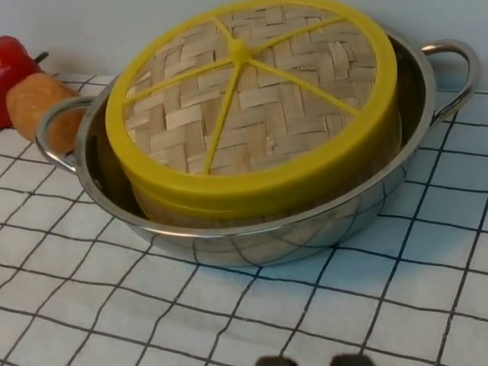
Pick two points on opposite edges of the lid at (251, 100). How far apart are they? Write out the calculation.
True span ≈ 21.6 cm
Endpoints: (107, 122), (395, 80)
Apparent span = sqrt((395 - 107)^2 + (122 - 80)^2) = 291 px
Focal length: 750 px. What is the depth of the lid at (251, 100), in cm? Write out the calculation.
Distance from the camera = focal length * true span / apparent span = 750 * 21.6 / 291 = 55.7 cm
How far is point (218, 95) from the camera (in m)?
0.54
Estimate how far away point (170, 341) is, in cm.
51.7
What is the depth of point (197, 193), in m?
0.50
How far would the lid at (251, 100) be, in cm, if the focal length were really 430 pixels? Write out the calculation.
Distance from the camera = focal length * true span / apparent span = 430 * 21.6 / 291 = 31.9 cm
